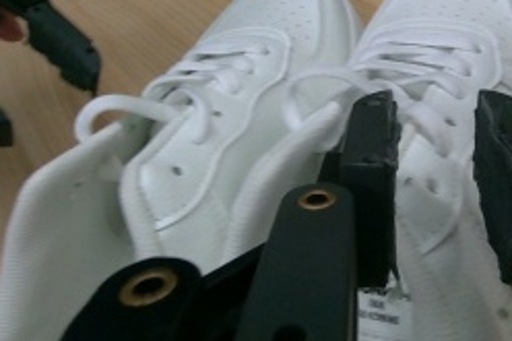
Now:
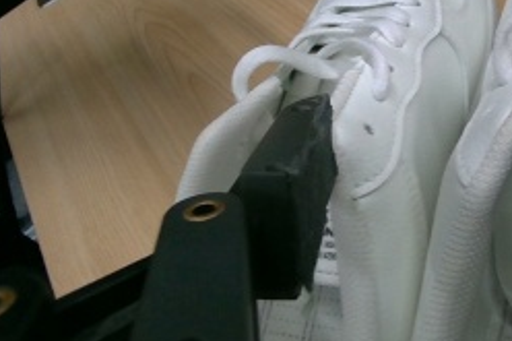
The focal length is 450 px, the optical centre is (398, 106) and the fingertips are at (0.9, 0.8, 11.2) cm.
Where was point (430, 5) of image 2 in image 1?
[279, 53]
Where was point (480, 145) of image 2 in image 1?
[245, 186]
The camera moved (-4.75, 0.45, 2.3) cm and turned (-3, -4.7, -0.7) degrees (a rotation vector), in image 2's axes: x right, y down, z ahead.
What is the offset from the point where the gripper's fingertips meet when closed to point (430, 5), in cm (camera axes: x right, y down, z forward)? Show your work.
Match in image 1: (279, 53)
Lens distortion: small
With the camera's turn undone = (279, 53) rotated by (3, 4.7, 0.7) degrees = (318, 29)
Shift in x = 318 - 430 = -112 px
Pixels from centre = 318 - 398 = -80 px
Depth = (focal length * move right - pixels from centre * move ahead) / shift = (450 * (-4.75) - (-80) * 2.3) / (-112) = (-2137.5 - (-184)) / (-112) = -1953.5 / (-112) = 17.4 cm
Right of the camera = (x - centre x) * depth / focal length = (430 - 398) * 17.4 / 450 = 1.2 cm
Down from the camera = (y - centre y) * depth / focal length = (5 - 106) * 17.4 / 450 = -3.9 cm
From the fingertips = (right, down, depth) - fingertips = (1.2, -3.9, 17.4) - (0.9, 0.8, 11.2) = (0.3, -4.7, 6.2) cm
Between the fingers? no
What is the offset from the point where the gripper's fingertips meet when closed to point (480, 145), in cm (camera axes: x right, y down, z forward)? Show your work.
Match in image 1: (245, 186)
Lens distortion: small
With the camera's turn undone = (245, 186) rotated by (3, 4.7, 0.7) degrees = (285, 159)
Shift in x = 285 - 480 = -195 px
Pixels from centre = 285 - 398 = -113 px
Depth = (focal length * move right - pixels from centre * move ahead) / shift = (450 * (-4.75) - (-113) * 2.3) / (-195) = (-2137.5 - (-259.9)) / (-195) = -1877.6 / (-195) = 9.6 cm
Right of the camera = (x - centre x) * depth / focal length = (480 - 398) * 9.6 / 450 = 1.7 cm
Down from the camera = (y - centre y) * depth / focal length = (145 - 106) * 9.6 / 450 = 0.8 cm
From the fingertips = (right, down, depth) - fingertips = (1.7, 0.8, 9.6) - (0.9, 0.8, 11.2) = (0.8, 0.0, -1.6) cm
Between the fingers? yes
